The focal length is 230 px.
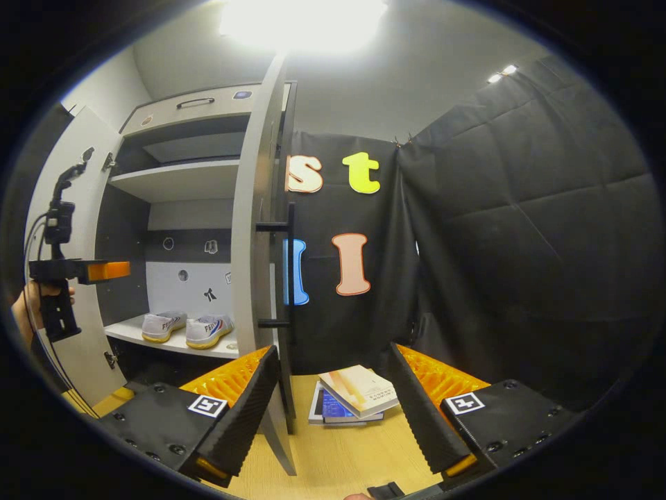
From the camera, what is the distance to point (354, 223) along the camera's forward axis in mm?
1029

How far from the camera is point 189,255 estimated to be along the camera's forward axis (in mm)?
618

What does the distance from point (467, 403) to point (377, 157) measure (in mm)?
1263

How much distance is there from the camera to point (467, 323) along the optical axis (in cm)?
69.1

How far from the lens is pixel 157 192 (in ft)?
1.67

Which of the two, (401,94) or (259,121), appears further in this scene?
(401,94)

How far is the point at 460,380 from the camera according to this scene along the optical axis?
8.1cm

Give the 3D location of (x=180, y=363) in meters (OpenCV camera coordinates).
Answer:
(-0.512, 0.426, 0.519)

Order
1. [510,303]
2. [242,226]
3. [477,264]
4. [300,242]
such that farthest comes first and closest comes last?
[300,242] > [477,264] > [510,303] > [242,226]

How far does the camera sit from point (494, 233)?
1.827ft

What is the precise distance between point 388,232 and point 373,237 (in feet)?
0.31

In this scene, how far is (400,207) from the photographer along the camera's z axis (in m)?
1.08

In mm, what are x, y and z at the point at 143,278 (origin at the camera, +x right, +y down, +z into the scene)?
(-646, 105, 547)

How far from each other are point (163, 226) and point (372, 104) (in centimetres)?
143.2

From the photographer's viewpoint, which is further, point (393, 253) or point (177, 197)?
point (393, 253)

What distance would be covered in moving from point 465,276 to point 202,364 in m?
1.00

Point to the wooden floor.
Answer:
(352, 451)

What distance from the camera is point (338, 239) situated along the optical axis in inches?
39.32
